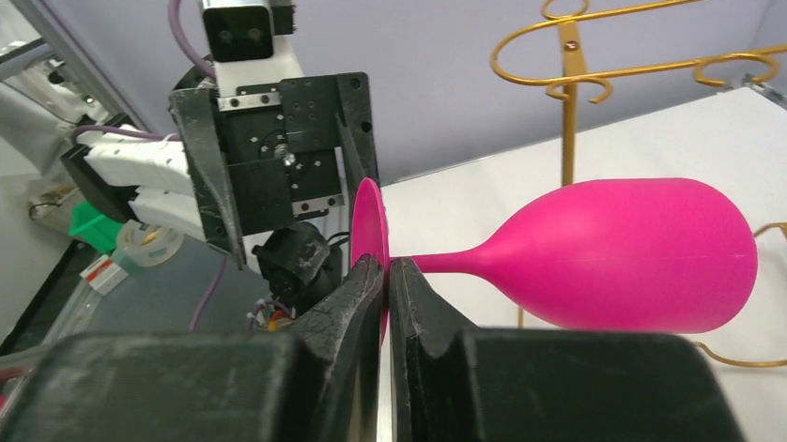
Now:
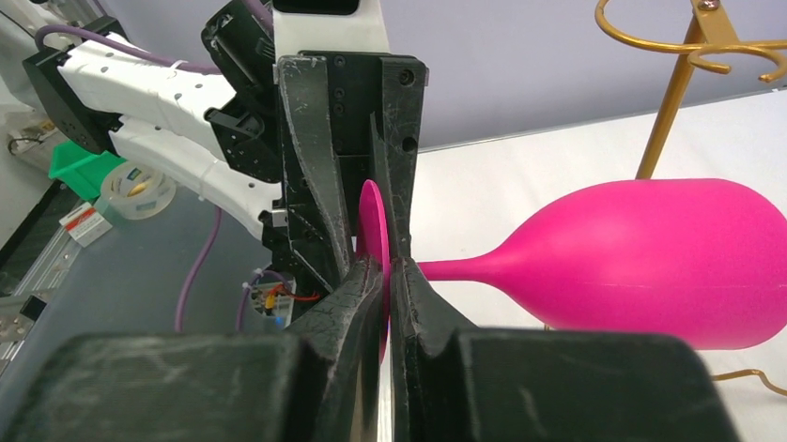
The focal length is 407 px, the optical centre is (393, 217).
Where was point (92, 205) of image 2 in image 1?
[109, 257]
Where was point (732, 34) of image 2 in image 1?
[583, 67]
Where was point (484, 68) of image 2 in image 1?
[450, 99]
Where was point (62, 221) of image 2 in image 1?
[82, 273]
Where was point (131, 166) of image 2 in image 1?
[142, 218]
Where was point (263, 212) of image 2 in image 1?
[255, 246]
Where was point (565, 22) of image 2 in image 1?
[516, 53]
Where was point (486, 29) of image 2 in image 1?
[446, 66]
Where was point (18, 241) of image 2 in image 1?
[40, 302]
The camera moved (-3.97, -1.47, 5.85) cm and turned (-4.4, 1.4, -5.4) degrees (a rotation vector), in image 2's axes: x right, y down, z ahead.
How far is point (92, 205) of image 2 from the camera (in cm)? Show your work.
In image 1: (109, 257)
Lens distortion: small
Corrected for the turn = (109, 257) rotated by (4.4, -1.4, 5.4) degrees = (93, 198)
Disparity in y = 198 - 205 = -7 px, too small to triangulate
Estimated depth ~ 77.1 cm
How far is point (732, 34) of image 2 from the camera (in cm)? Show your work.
In image 1: (583, 67)
Lens distortion: small
Corrected for the turn = (583, 67) rotated by (4.4, -1.4, 5.4) degrees = (591, 51)
Disparity in x = 591 - 732 = -141 px
Pixels from centre = 591 - 393 = 198 px
Depth = (focal length * move right - pixels from centre * move ahead) / disparity = (407 * (-3.97) - 198 * 5.85) / (-141) = (-1615.79 - 1158.3) / (-141) = -2774.09 / (-141) = 19.7 cm
